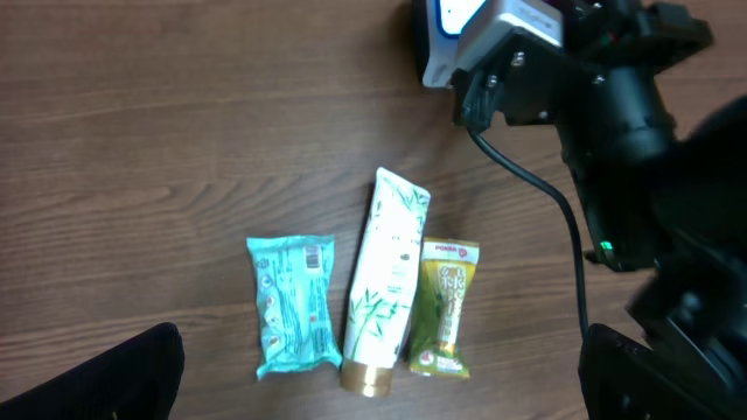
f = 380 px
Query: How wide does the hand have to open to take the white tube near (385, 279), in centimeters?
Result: 6.1 cm
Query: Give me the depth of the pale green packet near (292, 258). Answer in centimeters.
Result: 36.7 cm
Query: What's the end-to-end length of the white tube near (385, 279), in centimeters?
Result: 20.9 cm
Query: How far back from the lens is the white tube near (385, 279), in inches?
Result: 14.4 in
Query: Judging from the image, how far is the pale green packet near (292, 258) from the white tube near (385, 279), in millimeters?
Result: 92 mm
